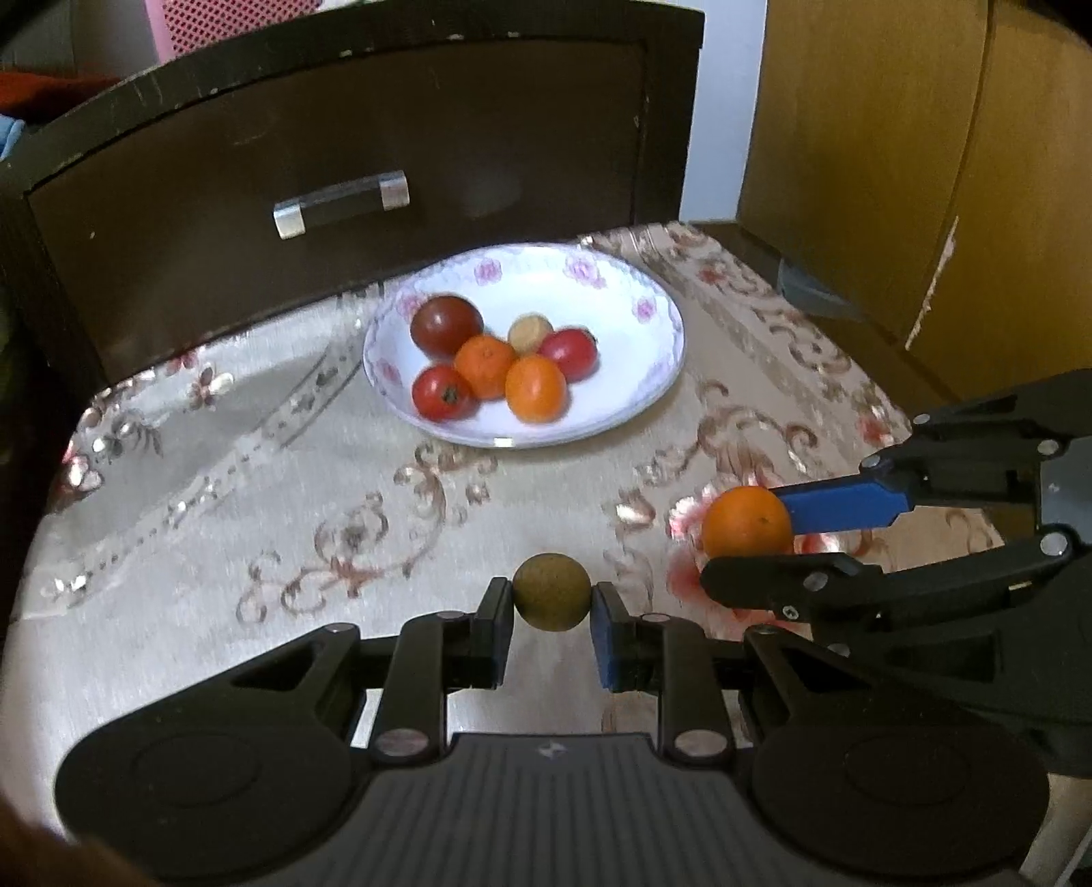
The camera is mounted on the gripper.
Given the location of the white floral plate @ x=581, y=288, what camera-frame translation (left/right, up/down, forward/back) would bring the dark red tomato @ x=441, y=392 to it?
Answer: Right 7.2 cm, up 8.4 cm, forward 8.3 cm.
Is a finger opening of 5 cm wide enough for the dark red tomato @ x=441, y=392?
Answer: Yes.
